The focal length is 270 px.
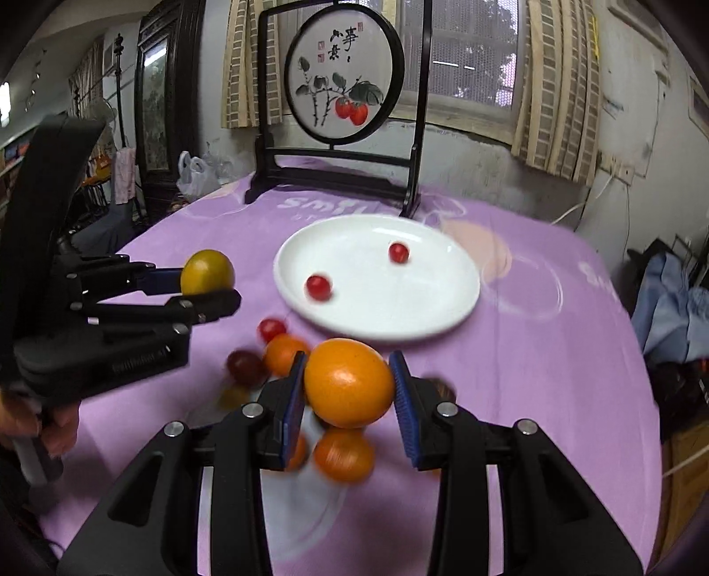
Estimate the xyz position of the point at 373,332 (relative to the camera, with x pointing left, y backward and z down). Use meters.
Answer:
(-0.020, -0.241, 0.039)

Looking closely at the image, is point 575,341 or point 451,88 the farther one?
point 451,88

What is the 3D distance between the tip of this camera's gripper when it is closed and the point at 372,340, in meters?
0.150

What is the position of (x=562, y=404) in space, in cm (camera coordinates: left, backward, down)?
(-22.1, -20.1, 12.0)

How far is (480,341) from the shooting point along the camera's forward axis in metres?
0.280

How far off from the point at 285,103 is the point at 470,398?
1306mm

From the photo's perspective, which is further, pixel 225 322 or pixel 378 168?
pixel 378 168

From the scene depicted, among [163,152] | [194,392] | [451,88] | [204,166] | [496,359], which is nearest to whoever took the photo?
[194,392]

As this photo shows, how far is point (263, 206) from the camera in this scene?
0.513m

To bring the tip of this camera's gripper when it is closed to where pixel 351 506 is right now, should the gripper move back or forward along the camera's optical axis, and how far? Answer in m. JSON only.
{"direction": "forward", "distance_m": 0.026}

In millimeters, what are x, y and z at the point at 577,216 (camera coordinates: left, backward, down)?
(-915, -791, -298)

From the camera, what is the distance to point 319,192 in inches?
22.31

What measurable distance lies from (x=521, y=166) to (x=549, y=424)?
100.9cm

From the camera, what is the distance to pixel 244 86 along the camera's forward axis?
0.843 metres

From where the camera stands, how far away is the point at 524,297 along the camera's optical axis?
325 millimetres

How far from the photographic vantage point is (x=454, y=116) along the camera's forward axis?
2.776 feet

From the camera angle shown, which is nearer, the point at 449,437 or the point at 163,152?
the point at 449,437

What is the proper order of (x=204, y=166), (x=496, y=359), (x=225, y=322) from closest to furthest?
(x=496, y=359) < (x=225, y=322) < (x=204, y=166)

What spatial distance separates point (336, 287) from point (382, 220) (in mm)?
158

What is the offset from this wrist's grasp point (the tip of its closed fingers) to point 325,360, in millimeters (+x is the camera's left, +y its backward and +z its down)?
(11, 28, -10)

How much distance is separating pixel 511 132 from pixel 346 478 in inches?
44.69

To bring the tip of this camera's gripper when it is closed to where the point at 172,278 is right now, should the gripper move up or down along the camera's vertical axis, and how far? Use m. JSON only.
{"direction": "up", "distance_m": 0.044}

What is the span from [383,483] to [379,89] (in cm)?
50.8

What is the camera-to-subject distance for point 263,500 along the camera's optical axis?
15.3 cm

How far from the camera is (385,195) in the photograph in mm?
507

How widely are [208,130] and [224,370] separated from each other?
64.07 inches

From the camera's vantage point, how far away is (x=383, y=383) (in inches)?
3.86
